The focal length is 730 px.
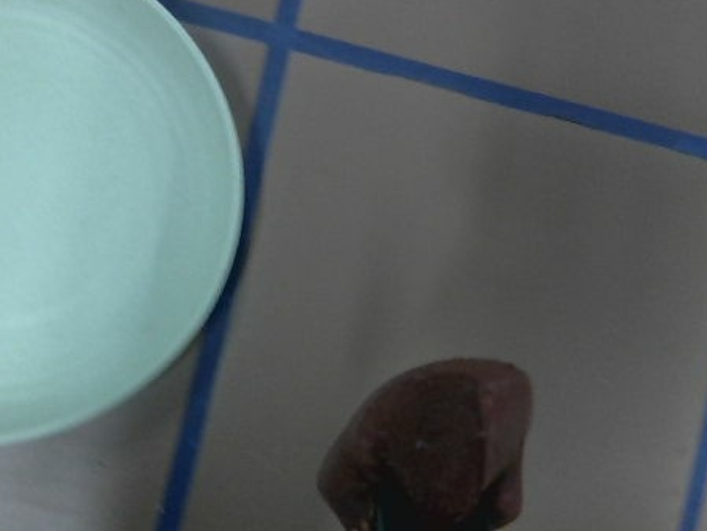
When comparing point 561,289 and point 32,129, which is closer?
point 32,129

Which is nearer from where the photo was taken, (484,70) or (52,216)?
(52,216)

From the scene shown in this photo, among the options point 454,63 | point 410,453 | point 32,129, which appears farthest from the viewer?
point 454,63

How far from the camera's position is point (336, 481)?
15.6cm

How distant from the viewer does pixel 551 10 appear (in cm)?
34.0

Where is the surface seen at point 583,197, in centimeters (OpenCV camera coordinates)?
(10.9, -3.2, 34.2)

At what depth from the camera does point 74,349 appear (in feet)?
1.006

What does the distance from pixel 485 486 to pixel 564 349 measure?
21.5cm

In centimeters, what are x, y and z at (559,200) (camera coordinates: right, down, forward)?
(9.7, -3.0, 34.1)

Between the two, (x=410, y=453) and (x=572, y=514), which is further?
(x=572, y=514)

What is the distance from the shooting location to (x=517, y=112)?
13.29 inches

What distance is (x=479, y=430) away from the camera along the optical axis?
0.456 ft

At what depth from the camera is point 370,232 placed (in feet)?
1.077

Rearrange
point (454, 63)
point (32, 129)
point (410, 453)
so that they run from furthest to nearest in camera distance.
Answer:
point (454, 63), point (32, 129), point (410, 453)

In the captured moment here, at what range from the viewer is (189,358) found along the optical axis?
318mm

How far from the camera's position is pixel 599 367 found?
344mm

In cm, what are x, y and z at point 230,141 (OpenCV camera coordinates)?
(-5.0, -5.0, 29.6)

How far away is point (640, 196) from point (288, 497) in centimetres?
21.6

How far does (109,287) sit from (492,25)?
0.681 ft

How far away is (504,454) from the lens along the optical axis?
14.3 cm

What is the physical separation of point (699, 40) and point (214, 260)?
255mm

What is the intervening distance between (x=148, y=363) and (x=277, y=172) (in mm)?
98

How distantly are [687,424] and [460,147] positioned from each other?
17.5 cm
